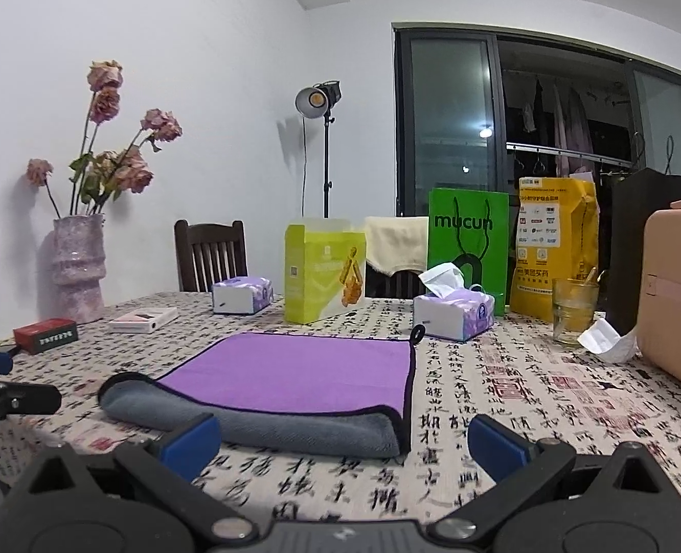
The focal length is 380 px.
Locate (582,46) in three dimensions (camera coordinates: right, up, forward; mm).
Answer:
(1596, 1637, 1839)

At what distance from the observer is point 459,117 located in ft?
7.20

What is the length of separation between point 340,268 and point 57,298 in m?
0.68

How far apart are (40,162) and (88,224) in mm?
192

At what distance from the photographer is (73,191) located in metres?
0.66

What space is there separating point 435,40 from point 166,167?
1962 mm

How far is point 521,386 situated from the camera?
392 mm

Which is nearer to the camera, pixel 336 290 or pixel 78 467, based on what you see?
pixel 78 467

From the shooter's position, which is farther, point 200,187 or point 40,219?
point 200,187

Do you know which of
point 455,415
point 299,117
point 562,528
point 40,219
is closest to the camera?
point 562,528

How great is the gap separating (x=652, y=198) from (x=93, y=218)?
1.10 metres

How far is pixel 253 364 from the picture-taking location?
466 mm

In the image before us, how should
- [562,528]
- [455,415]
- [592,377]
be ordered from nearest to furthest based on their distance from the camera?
[562,528] → [455,415] → [592,377]

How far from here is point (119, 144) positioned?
91.1 centimetres

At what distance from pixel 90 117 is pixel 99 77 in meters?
0.08

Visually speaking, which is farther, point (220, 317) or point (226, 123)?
point (226, 123)

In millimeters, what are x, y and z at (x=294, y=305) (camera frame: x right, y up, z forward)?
(-86, -53, 705)

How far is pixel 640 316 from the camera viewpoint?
447 mm

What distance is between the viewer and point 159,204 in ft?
3.69

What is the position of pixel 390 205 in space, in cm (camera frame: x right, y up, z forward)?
(29.3, 42.4, 222.7)

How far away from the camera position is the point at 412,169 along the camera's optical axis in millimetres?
2274

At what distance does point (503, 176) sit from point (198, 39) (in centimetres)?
183.0

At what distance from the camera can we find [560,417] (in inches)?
12.02
